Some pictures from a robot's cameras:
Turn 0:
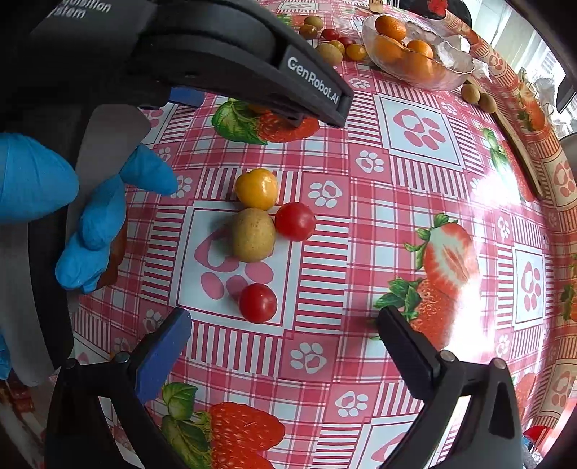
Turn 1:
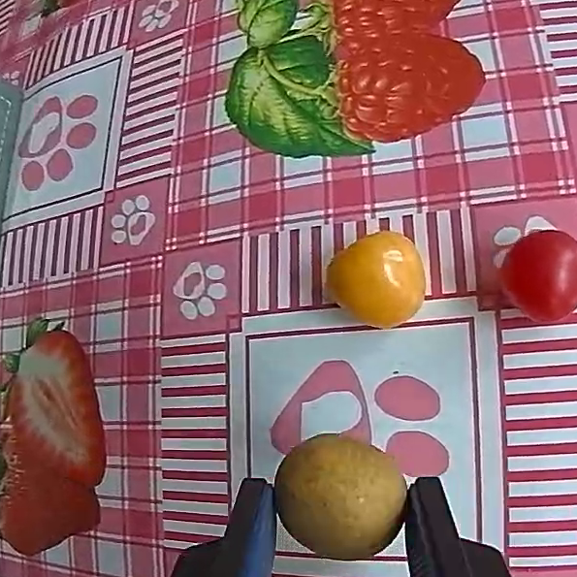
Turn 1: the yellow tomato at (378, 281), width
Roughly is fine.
About 2 cm
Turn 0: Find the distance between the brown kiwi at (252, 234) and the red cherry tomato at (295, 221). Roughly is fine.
About 2 cm
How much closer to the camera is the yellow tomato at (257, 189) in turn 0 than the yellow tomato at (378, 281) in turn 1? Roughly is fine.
3 cm
